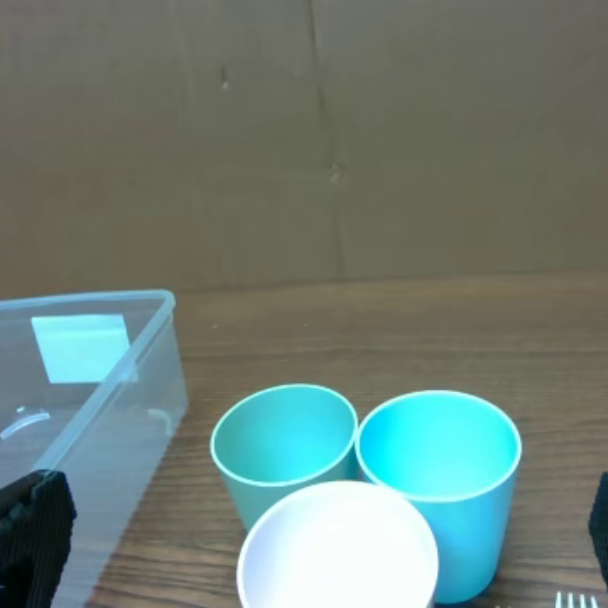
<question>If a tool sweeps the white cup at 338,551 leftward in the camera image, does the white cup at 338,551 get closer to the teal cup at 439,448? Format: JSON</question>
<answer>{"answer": "no"}</answer>
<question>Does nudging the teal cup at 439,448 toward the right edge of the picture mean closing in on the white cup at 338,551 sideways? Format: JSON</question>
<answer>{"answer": "no"}</answer>
